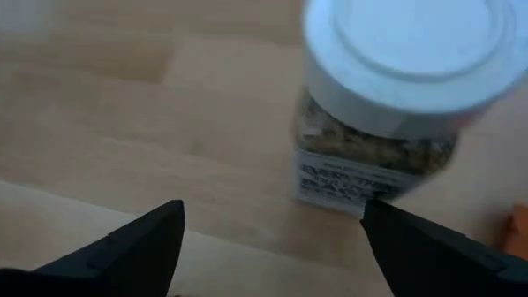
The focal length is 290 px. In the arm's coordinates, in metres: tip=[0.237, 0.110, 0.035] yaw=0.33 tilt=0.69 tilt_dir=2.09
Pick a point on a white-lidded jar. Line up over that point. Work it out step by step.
White-lidded jar: pixel (377, 98)
Spot straight below the gripper: (281, 221)
Error right in the picture ≈ 0.025 m
Error up in the picture ≈ 0.015 m
Picture right, in the arm's axes = (cos(yaw), sin(yaw)) = (cos(0.33), sin(0.33)) = (0.946, 0.324)
Picture up, in the arm's axes = (-sin(yaw), cos(yaw)) = (-0.324, 0.946)
Move = error right × picture right + error up × picture up = 0.025 × (0.946, 0.324) + 0.015 × (-0.324, 0.946) = (0.019, 0.022) m
Goal = tip + move = (0.237, 0.110) + (0.019, 0.022) = (0.256, 0.132) m
Distance to move = √(0.019² + 0.022²) = 0.029 m
Lined up already (within 0.02 m)? 0.029 ≥ 0.02, so no
